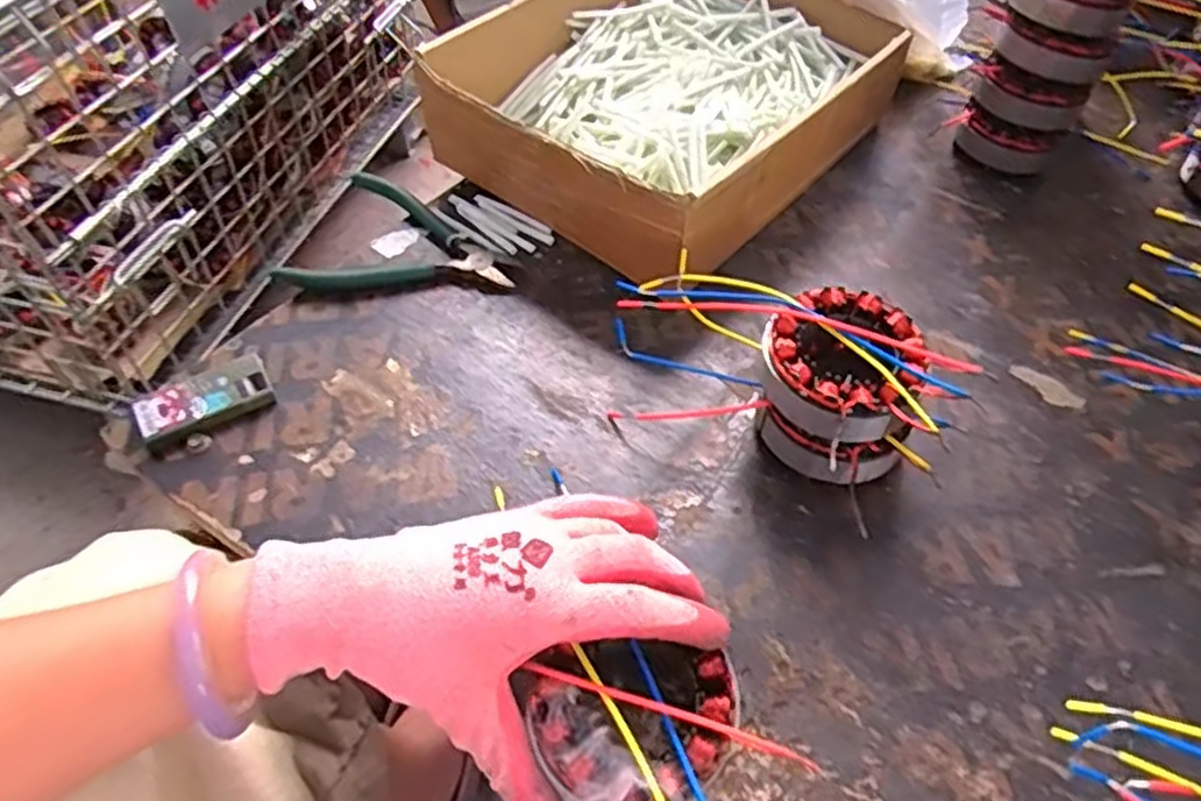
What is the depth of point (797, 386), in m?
0.418
